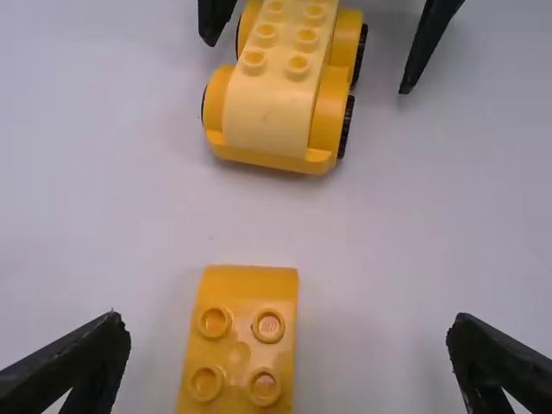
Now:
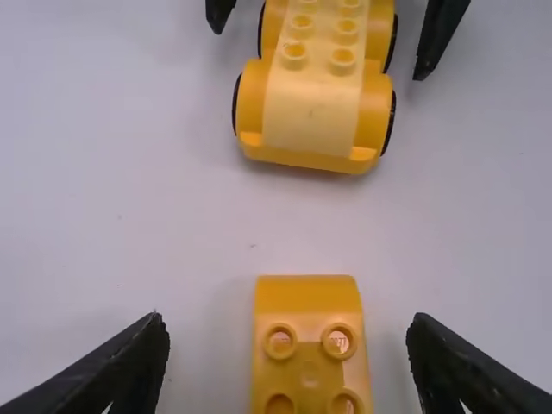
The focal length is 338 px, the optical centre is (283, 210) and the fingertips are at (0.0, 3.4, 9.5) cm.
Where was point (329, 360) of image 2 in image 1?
[258, 341]
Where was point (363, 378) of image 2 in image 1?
[289, 360]
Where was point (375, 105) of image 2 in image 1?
[330, 110]
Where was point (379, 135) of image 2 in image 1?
[333, 138]
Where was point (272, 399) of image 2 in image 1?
[199, 372]
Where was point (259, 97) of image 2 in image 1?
[221, 100]
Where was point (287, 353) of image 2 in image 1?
[219, 333]
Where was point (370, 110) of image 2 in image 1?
[324, 114]
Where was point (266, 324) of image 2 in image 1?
[204, 306]
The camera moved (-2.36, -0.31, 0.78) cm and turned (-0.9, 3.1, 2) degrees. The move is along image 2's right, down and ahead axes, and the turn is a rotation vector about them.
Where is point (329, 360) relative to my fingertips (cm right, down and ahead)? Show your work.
In image 1: (258, 341)
Lens distortion: small
With the camera's turn undone = (258, 341) rotated by (0.9, -3.1, -2) degrees = (244, 337)
Shift in x = 244 - 329 = -85 px
Pixels from centre = 244 - 283 = -39 px
Depth = (focal length * move right - pixels from centre * move ahead) / shift = (338 * (-2.36) - (-39) * 0.78) / (-85) = (-797.68 - (-30.42)) / (-85) = -767.26 / (-85) = 9.0 cm
Right of the camera = (x - centre x) * depth / focal length = (329 - 283) * 9.0 / 338 = 1.2 cm
Down from the camera = (y - centre y) * depth / focal length = (360 - 210) * 9.0 / 338 = 4.0 cm
Offset = (right, down, depth) - fingertips = (1.2, 4.0, 9.0) - (0.0, 3.4, 9.5) = (1.2, 0.6, -0.5) cm
Between the fingers? yes
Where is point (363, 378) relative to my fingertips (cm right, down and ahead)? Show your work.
In image 1: (289, 360)
Lens distortion: small
With the camera's turn undone = (289, 360) rotated by (0.9, -3.1, -2) degrees = (276, 354)
Shift in x = 276 - 363 = -87 px
Pixels from centre = 276 - 283 = -7 px
Depth = (focal length * move right - pixels from centre * move ahead) / shift = (338 * (-2.36) - (-7) * 0.78) / (-87) = (-797.68 - (-5.46)) / (-87) = -792.22 / (-87) = 9.1 cm
Right of the camera = (x - centre x) * depth / focal length = (363 - 283) * 9.1 / 338 = 2.2 cm
Down from the camera = (y - centre y) * depth / focal length = (378 - 210) * 9.1 / 338 = 4.5 cm
Offset = (right, down, depth) - fingertips = (2.2, 4.5, 9.1) - (0.0, 3.4, 9.5) = (2.2, 1.1, -0.4) cm
Between the fingers? maybe
